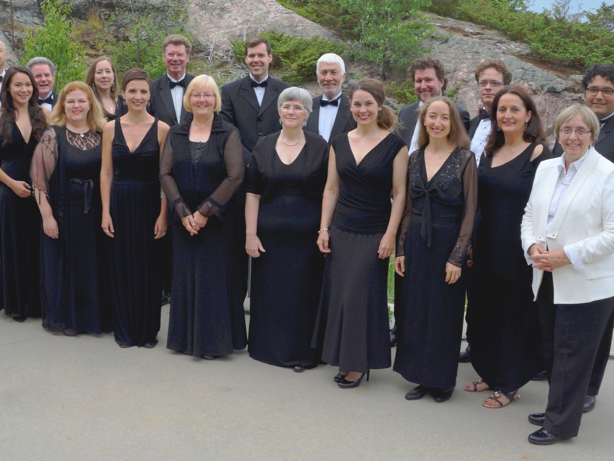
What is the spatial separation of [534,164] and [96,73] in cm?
439

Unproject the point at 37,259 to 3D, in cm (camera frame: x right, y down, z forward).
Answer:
(-252, 27, 623)

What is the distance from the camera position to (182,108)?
21.5 feet

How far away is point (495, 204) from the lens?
443 cm

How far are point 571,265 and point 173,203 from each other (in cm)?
296

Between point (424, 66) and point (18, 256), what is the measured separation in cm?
402

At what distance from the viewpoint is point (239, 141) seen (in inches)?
208

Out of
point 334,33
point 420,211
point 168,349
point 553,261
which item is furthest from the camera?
point 334,33

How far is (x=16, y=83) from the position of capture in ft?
19.7

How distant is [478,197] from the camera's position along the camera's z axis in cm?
458

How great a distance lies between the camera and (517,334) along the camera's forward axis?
4445 mm

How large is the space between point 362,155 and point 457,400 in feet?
5.98

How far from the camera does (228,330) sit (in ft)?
17.4

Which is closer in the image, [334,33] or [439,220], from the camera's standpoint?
[439,220]

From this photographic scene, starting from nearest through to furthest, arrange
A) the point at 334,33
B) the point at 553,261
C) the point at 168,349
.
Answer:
the point at 553,261
the point at 168,349
the point at 334,33

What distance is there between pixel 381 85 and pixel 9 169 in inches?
139

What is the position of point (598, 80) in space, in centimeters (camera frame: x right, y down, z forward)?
(197, -101, 449)

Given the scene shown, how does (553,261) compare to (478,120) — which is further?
(478,120)

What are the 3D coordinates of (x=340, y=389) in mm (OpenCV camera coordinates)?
(239, 1129, 4742)

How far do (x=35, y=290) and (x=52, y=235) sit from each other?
77 centimetres

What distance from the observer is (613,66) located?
178 inches

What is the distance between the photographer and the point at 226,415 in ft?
13.9

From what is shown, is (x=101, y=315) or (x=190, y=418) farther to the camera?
(x=101, y=315)
